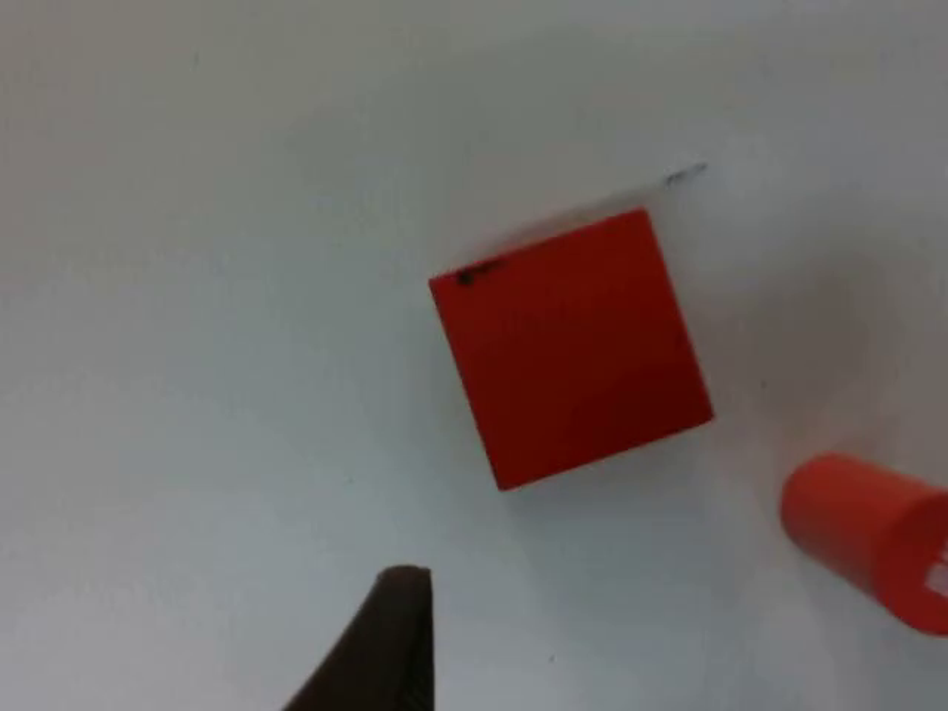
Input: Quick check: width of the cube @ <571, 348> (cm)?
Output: Somewhere near 4.9 cm.
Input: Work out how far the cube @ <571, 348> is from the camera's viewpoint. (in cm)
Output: That's 19.3 cm.
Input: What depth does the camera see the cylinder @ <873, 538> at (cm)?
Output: Roughly 18.7 cm from the viewpoint.
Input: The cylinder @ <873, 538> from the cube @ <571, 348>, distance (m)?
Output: 0.073 m
